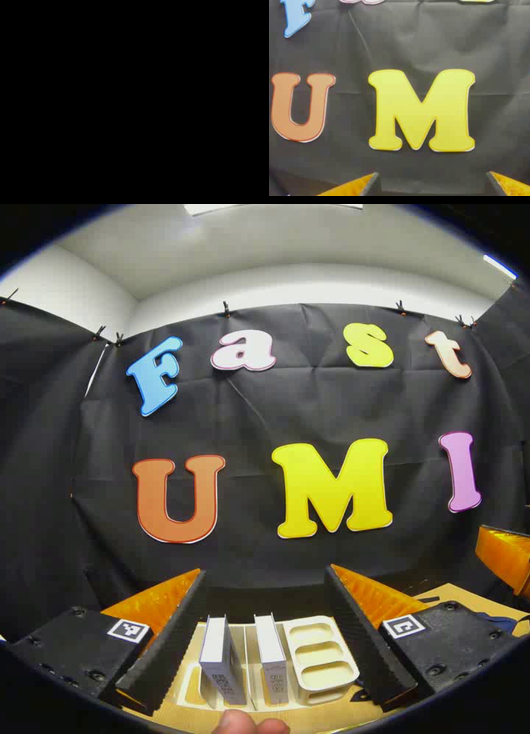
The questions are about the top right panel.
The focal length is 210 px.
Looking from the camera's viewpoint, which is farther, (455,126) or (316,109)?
(316,109)

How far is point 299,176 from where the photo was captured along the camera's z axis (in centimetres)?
72.8

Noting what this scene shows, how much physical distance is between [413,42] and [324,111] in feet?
1.363

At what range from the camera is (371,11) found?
752 millimetres

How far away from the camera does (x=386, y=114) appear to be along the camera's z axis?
69.9cm

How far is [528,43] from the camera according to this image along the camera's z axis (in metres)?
0.622

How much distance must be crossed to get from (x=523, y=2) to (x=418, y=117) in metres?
0.623

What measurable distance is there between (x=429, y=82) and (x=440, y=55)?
4.28 inches

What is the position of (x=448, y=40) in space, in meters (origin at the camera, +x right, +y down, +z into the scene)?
(0.163, -0.221, 0.686)

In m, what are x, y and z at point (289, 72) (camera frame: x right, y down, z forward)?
(-0.435, -0.112, 0.760)

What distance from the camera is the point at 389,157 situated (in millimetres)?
686

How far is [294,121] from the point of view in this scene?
73.4 centimetres

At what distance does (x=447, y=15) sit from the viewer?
0.695m

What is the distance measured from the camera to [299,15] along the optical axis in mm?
774

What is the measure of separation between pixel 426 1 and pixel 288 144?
792 mm

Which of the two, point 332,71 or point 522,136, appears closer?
point 522,136

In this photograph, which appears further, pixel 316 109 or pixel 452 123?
pixel 316 109

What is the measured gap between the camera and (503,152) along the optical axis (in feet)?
1.973

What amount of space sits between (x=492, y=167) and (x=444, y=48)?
1.539ft

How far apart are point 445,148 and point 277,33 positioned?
837 millimetres

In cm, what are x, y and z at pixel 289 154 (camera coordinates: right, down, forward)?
(-42.6, 24.0, 71.9)
